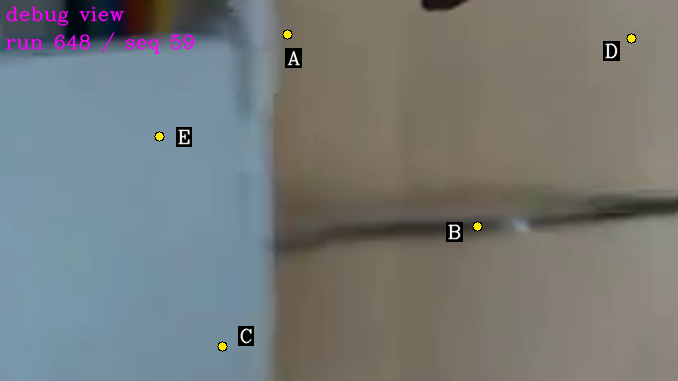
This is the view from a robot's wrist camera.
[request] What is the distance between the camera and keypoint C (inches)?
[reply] 6.2 inches, roughly.
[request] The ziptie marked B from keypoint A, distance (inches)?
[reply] roughly 3.5 inches
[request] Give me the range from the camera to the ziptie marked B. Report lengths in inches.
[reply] Roughly 9.6 inches.
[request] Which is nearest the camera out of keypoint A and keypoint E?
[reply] Going with keypoint E.
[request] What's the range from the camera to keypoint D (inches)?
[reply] The depth is 9.0 inches.
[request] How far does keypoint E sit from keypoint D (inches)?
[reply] Just about 5.9 inches.
